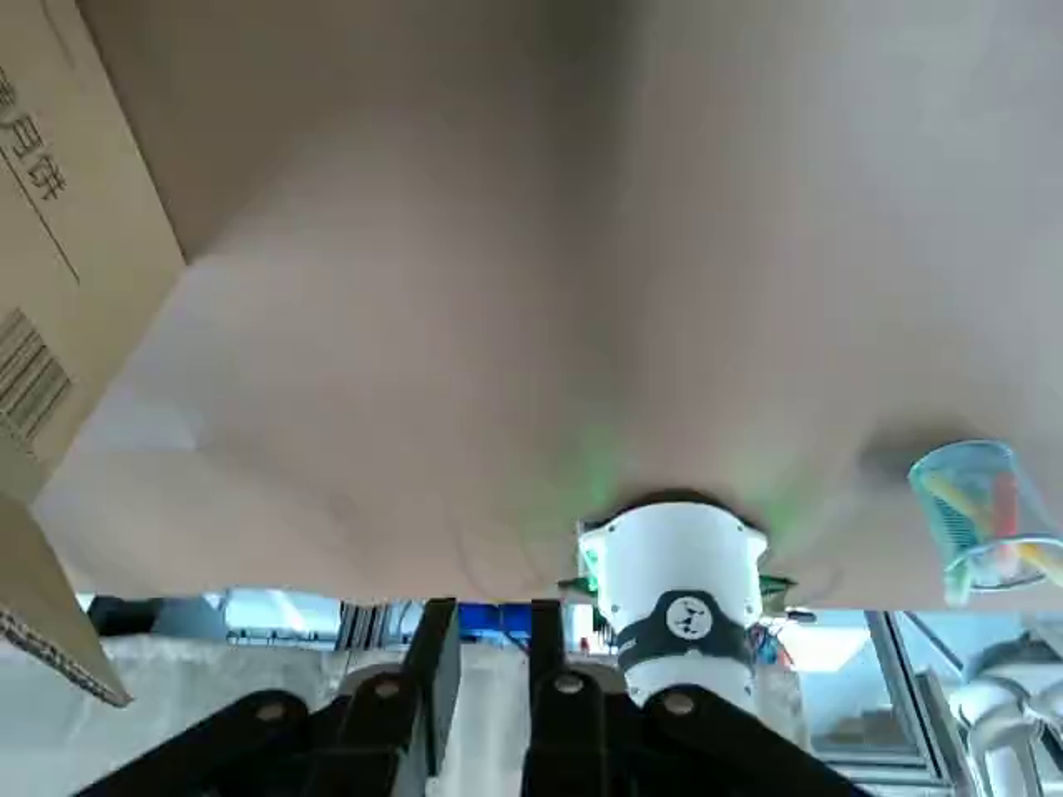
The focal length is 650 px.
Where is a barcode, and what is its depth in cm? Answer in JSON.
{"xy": [35, 382], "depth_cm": 28.4}
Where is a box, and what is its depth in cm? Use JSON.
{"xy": [90, 256], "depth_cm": 32.1}
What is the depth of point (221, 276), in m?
0.439
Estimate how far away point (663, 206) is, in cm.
38.3
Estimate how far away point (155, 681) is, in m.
1.424
